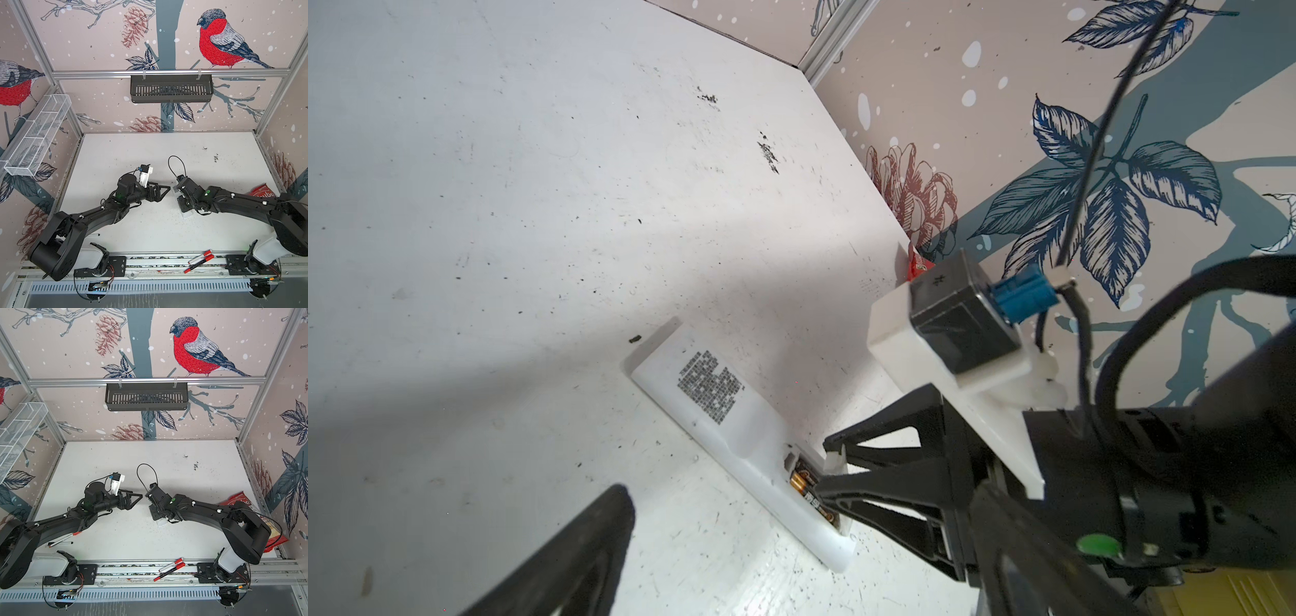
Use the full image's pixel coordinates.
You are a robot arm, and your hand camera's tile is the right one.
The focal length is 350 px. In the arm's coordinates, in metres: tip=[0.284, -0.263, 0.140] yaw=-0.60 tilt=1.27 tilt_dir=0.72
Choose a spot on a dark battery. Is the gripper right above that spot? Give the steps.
Dark battery: pixel (803, 482)
Spot straight below the gripper: (631, 557)
Error right in the picture: about 0.093 m
Error up in the picture: about 0.042 m
Picture right, in the arm's axes = (cos(yaw), sin(yaw)) = (cos(-0.60), sin(-0.60)) = (0.825, -0.565)
Picture up, in the arm's axes = (-sin(yaw), cos(yaw)) = (0.565, 0.825)
Move = error right * picture right + error up * picture up = 0.093 * (0.825, -0.565) + 0.042 * (0.565, 0.825) = (0.100, -0.018) m
New position = tip + move = (0.284, -0.263) + (0.100, -0.018) = (0.384, -0.281) m
Length of the move = sqrt(0.100^2 + (-0.018)^2) = 0.102 m
Lined up (within 0.02 m)? 0.102 >= 0.02, so no
